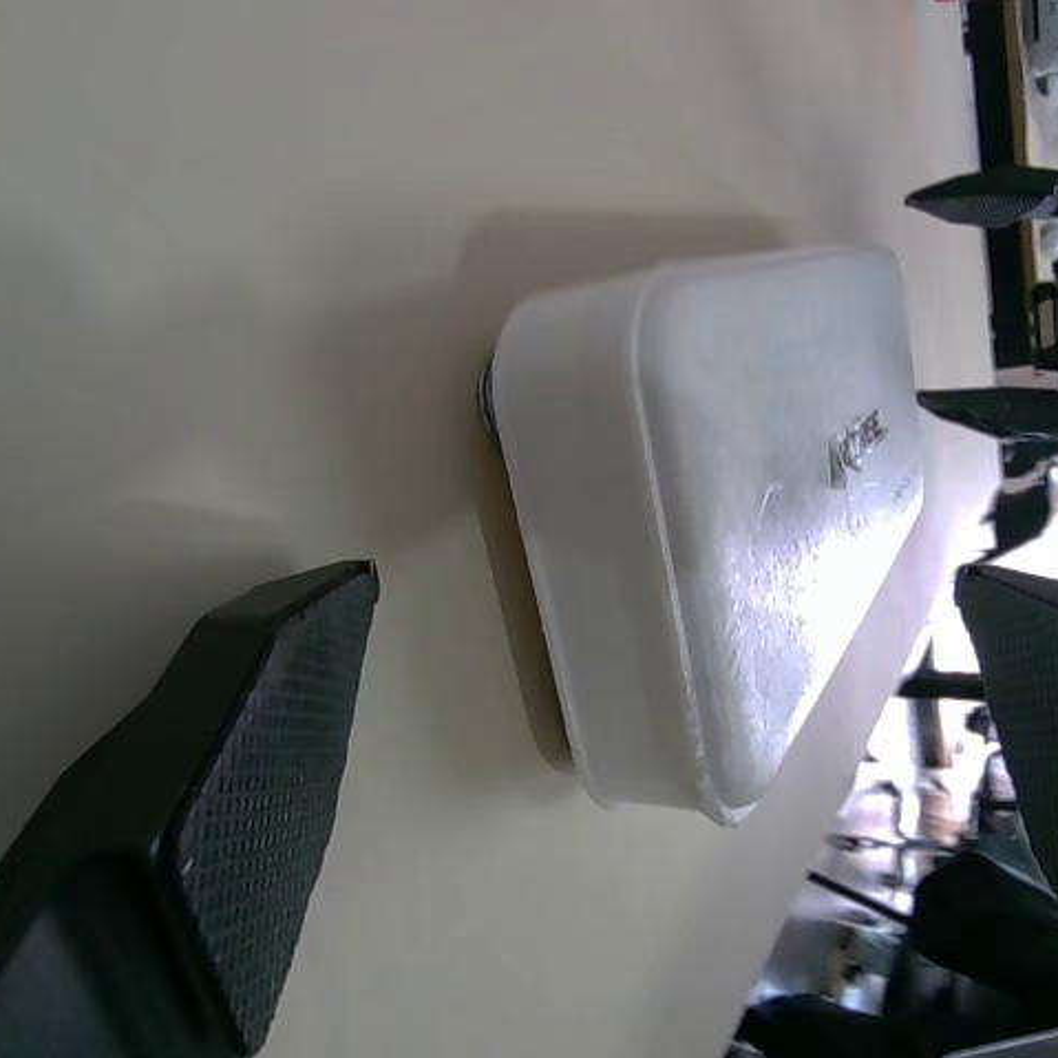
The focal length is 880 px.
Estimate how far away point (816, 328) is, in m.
0.17
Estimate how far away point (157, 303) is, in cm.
8.9
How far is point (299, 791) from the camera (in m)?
0.08
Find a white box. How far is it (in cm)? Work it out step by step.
Pixel: (741, 506)
Edge pixels: (680, 264), (765, 791)
Apparent size = √((765 − 680)² + (791 − 264)²) = 534 px
Real size ≈ 7.8 cm
Depth = focal length × real size / apparent size = 880 × 7.8 / 534 = 12.9 cm
